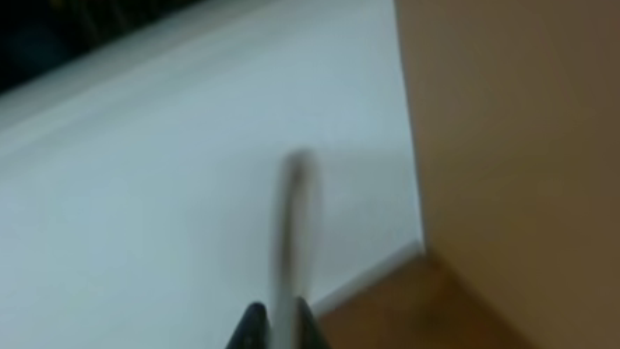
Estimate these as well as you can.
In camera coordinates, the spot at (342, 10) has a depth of 38.2 centimeters.
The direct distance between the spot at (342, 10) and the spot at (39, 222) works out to 29.6 centimeters.
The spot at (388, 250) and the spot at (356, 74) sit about 26.2 centimeters from each other.
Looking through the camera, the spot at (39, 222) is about 32.7 centimeters away.
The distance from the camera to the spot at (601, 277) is 36.5 centimeters.
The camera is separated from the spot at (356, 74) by 42.1 centimeters.
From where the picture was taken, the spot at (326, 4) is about 37.6 centimeters away.
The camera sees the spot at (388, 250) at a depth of 59.4 centimeters.
